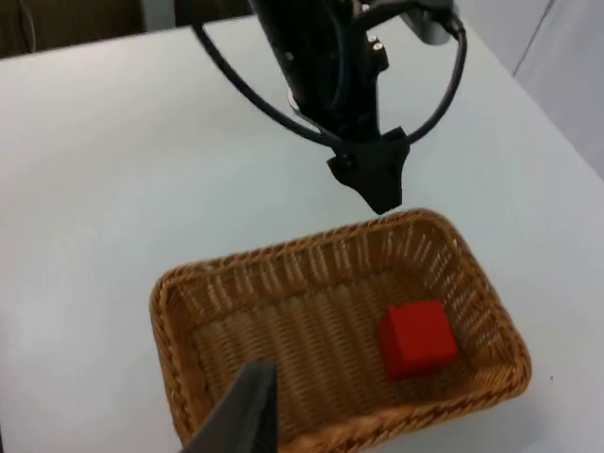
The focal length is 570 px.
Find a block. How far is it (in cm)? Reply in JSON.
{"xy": [416, 340], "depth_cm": 48.2}
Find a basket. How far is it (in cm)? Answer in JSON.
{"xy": [300, 304], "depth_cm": 54.9}
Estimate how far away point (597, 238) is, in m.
0.66
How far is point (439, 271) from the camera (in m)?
0.56
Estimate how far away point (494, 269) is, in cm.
61.6
